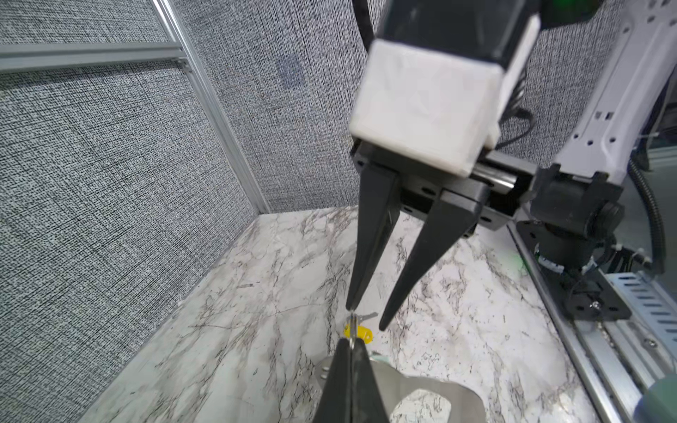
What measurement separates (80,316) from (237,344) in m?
0.29

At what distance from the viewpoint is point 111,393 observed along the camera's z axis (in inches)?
15.90

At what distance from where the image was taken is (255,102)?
67.4cm

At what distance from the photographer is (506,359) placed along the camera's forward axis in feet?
0.98

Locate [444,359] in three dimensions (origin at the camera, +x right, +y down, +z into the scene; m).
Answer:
(0.129, 0.178, 0.317)

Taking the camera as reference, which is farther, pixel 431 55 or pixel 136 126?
pixel 136 126

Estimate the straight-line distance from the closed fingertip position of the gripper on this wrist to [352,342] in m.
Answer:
0.008

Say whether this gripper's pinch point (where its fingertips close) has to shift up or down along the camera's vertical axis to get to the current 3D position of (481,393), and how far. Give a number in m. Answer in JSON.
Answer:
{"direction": "down", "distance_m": 0.144}

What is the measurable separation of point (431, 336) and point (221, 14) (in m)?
0.79

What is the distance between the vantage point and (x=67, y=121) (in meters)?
0.43

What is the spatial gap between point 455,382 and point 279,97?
696 millimetres

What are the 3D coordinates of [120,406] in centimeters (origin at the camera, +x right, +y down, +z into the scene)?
(-36.9, 28.4, 38.1)

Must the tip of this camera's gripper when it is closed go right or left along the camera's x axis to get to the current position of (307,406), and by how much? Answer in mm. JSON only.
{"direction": "left", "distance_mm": 54}

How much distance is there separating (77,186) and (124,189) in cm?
7.1

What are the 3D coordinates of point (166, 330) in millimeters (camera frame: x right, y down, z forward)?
(-380, 219, 491)

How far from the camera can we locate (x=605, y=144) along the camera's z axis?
279 millimetres

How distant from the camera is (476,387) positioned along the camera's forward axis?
0.932ft

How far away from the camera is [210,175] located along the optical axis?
69.8cm

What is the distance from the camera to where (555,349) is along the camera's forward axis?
29.5 centimetres

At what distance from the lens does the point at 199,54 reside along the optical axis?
0.64m

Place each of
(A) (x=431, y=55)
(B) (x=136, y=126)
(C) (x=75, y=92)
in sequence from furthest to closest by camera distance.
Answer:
1. (B) (x=136, y=126)
2. (C) (x=75, y=92)
3. (A) (x=431, y=55)

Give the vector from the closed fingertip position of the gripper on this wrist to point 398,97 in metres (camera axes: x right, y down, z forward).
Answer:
(0.013, -0.079, -0.035)

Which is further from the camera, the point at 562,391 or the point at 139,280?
the point at 139,280

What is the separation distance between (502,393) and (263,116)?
75.9 cm

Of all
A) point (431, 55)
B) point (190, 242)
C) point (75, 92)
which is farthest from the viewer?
point (190, 242)

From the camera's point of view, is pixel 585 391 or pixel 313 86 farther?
pixel 313 86

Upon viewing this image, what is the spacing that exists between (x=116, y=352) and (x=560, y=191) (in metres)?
0.80
